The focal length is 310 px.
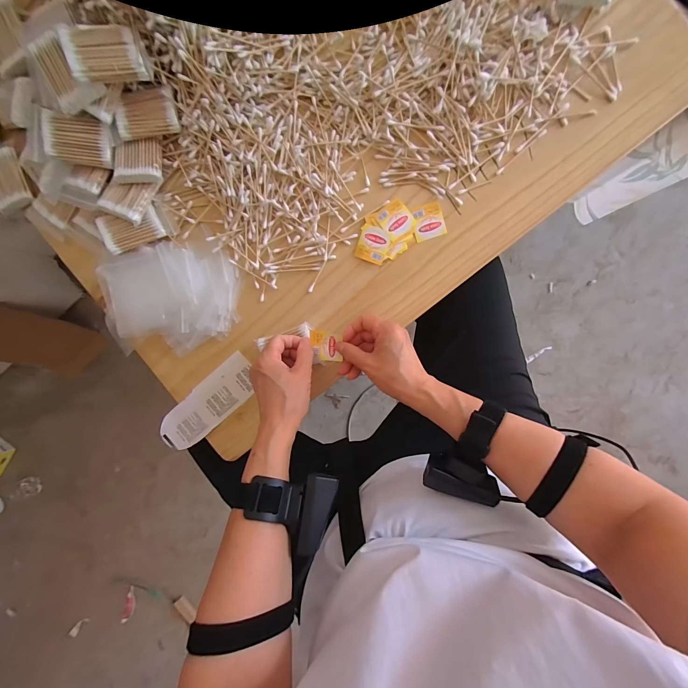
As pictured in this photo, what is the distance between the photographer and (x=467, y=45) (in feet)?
1.150

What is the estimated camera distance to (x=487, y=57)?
0.357m

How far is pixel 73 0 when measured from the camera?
37.1cm

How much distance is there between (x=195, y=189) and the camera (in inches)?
16.18

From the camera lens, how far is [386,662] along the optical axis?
192 millimetres

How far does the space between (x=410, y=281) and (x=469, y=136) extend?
18.1cm

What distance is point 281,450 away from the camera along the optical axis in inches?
12.22

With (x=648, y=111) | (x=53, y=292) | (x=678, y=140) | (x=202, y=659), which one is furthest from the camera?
(x=53, y=292)

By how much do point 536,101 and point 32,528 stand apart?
1.590 meters

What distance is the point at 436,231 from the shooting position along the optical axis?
1.308 feet

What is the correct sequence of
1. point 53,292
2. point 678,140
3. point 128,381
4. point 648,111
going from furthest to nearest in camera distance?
1. point 128,381
2. point 53,292
3. point 678,140
4. point 648,111

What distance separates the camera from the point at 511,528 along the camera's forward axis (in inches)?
11.94

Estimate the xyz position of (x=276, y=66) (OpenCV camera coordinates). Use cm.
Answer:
(-8.1, -33.4, 37.8)

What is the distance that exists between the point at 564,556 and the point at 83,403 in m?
1.186

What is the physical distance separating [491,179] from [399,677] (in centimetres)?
46.8

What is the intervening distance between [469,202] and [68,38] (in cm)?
46.9

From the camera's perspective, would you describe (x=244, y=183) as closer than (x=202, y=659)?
No

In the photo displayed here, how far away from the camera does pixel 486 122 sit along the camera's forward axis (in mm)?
372

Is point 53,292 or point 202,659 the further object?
point 53,292

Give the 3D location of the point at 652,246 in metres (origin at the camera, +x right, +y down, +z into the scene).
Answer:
(0.785, -0.248, 0.801)

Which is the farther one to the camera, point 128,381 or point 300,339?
point 128,381

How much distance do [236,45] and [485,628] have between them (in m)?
0.581

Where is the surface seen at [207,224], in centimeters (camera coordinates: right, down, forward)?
(-18.1, -15.9, 41.9)
